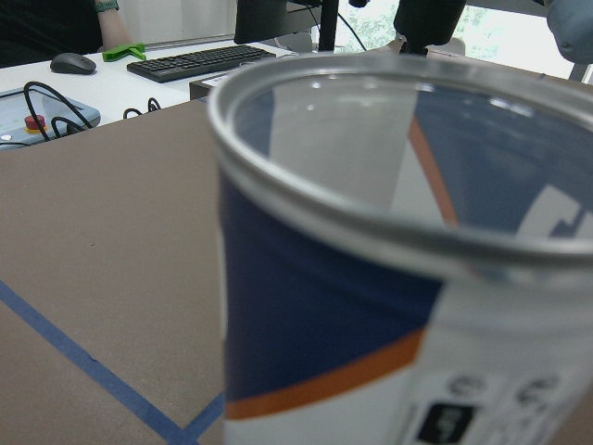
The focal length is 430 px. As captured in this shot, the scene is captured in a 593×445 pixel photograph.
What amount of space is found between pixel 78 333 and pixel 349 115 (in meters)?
0.230

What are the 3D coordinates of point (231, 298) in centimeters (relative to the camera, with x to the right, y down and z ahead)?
(-2.1, 2.4, 13.8)

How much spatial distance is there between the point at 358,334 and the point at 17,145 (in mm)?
717

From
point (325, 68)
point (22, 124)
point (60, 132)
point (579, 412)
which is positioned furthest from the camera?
point (22, 124)

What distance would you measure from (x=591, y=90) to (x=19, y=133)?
115.7 cm

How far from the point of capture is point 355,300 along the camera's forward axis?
113 mm

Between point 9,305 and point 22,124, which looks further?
point 22,124

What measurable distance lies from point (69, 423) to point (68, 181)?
11.17 inches

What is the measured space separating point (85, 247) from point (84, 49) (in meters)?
1.240

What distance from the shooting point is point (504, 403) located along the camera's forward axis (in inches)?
4.87

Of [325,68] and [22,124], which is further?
[22,124]

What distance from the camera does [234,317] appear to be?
13.5 centimetres

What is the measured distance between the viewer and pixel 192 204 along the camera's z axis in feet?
1.413

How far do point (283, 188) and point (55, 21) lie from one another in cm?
147.5

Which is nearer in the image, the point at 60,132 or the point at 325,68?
the point at 325,68

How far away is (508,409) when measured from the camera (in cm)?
12.6

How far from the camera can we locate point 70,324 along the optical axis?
29.3 cm

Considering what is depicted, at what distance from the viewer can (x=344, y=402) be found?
0.163 metres

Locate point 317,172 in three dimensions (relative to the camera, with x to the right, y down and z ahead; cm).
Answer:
(0.9, -2.2, 18.3)

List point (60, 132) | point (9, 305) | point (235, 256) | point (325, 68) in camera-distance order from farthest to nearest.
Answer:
point (60, 132) > point (9, 305) > point (325, 68) > point (235, 256)

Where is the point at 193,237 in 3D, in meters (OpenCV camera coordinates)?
(-0.093, 0.012, 0.386)

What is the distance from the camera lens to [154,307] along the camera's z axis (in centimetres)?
31.3

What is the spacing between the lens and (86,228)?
1.259ft
